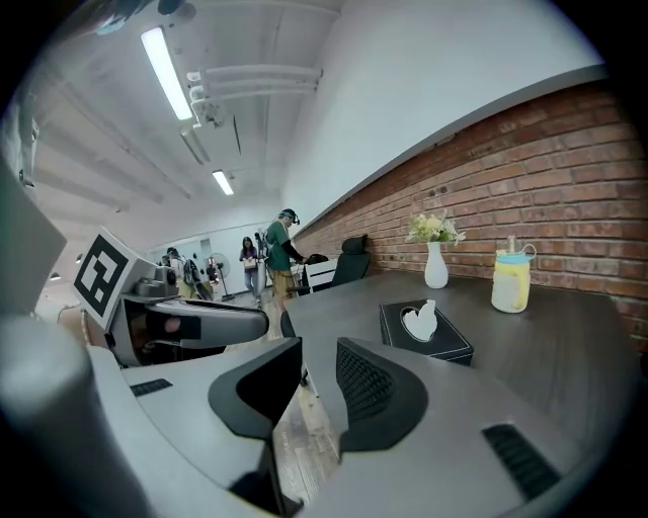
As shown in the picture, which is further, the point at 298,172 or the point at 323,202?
the point at 298,172

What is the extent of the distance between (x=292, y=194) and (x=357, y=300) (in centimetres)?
303.1

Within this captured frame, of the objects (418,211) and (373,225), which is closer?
(418,211)

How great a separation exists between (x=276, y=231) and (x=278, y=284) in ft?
2.156

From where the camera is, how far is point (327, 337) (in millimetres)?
440

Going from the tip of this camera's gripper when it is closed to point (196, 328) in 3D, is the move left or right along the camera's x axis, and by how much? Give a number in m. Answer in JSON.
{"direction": "left", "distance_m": 0.094}

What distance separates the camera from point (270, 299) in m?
3.322

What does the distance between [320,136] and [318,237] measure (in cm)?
146.3

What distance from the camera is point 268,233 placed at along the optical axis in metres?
1.799

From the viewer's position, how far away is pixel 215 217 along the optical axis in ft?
12.859

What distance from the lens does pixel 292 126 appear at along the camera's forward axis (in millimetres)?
2053

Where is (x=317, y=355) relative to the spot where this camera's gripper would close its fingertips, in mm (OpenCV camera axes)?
(-7, 190, 260)

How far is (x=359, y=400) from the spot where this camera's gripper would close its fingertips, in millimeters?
54

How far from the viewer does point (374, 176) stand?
0.936m

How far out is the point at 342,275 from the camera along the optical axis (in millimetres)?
1378

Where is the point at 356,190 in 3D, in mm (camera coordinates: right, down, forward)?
(284, -604, 1191)

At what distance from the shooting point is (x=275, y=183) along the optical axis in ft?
13.406

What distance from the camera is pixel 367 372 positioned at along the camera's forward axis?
0.071m

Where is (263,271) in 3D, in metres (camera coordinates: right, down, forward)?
(-0.760, 0.111, 1.897)

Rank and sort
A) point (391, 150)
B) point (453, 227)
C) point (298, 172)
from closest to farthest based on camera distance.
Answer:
point (453, 227)
point (391, 150)
point (298, 172)

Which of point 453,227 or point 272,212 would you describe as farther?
point 272,212

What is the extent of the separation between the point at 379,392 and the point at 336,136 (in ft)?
5.225

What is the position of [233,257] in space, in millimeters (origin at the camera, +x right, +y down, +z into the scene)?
(-2634, -165, 4142)

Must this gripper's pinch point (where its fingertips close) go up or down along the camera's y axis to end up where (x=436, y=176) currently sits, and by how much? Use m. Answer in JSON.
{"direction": "up", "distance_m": 0.499}

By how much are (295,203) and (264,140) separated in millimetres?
1381

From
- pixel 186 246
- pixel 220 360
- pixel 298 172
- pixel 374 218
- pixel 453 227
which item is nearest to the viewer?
pixel 220 360

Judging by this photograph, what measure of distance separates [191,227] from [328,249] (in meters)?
4.329
